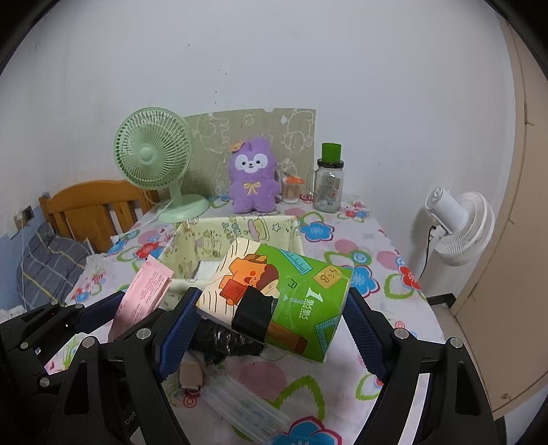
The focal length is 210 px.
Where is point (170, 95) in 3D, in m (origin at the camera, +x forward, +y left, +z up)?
(0.515, 0.331, 0.450)

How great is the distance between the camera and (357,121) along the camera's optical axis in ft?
1.82

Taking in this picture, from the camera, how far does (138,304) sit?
4.96 inches

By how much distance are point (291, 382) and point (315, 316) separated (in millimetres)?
179

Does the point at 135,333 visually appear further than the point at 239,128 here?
No

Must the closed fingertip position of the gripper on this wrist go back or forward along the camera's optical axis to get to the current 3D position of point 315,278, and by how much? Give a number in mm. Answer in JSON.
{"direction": "back", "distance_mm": 26}

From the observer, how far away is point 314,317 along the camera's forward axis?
0.09m

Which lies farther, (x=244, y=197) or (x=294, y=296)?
(x=244, y=197)

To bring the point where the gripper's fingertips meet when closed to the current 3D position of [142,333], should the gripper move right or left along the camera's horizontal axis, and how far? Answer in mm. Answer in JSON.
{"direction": "left", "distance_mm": 55}

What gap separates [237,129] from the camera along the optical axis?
0.59 metres

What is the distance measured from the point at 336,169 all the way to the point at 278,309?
1.595 ft

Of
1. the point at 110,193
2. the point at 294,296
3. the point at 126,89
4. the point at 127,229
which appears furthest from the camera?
the point at 127,229

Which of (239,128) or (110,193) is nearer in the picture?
(239,128)

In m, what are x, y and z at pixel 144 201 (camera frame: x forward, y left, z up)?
(0.670, 0.471, 0.121)

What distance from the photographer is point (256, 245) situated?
0.12 m

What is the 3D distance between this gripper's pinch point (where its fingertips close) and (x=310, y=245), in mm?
323

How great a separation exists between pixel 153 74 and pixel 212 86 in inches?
9.15

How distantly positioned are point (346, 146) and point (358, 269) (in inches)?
16.52

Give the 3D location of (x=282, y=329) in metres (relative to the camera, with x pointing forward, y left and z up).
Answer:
(0.089, -0.005, -0.043)

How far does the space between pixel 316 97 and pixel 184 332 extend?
0.66 meters

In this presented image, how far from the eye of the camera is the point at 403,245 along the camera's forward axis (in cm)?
78.3

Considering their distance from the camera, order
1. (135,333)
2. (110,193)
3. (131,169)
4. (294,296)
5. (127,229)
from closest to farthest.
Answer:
(135,333) → (294,296) → (131,169) → (110,193) → (127,229)

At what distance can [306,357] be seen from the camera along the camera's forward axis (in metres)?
0.08

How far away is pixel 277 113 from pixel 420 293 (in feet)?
1.94

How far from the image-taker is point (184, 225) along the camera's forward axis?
0.34m

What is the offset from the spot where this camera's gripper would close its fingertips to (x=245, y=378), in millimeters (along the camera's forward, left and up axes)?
(82, 33, -137)

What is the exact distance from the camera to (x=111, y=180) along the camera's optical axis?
0.64 m
